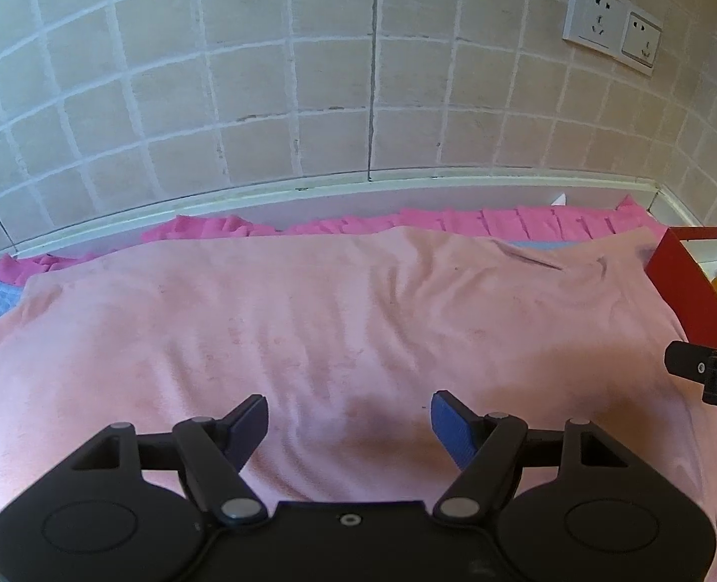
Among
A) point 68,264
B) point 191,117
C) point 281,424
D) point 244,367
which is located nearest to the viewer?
point 281,424

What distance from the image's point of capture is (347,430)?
232 millimetres

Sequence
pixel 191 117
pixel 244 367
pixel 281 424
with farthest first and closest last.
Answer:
pixel 191 117
pixel 244 367
pixel 281 424

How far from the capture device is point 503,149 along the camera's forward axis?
15.50 inches

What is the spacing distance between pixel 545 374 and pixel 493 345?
50 millimetres

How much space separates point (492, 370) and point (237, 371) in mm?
188

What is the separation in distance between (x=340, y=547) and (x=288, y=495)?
0.570 feet

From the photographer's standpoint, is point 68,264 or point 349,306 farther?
point 68,264

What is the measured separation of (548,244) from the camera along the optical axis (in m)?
0.364

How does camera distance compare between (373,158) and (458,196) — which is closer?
(373,158)

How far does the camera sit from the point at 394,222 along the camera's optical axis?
384 millimetres

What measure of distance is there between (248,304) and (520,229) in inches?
11.68

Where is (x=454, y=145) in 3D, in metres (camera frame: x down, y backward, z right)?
(-0.160, -0.380, 0.105)

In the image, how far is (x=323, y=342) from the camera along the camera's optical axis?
10.82 inches

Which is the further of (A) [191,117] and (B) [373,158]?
(B) [373,158]

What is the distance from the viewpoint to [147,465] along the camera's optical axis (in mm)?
81

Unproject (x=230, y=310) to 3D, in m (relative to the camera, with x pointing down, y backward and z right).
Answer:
(0.015, -0.286, -0.102)

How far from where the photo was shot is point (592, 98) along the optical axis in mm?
349

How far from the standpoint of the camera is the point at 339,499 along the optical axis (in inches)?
7.92

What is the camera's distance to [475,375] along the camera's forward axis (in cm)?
26.2

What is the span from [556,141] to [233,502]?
49.0 centimetres

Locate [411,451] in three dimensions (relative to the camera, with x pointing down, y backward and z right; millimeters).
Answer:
(102, -223, 34)

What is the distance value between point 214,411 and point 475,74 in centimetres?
37.7
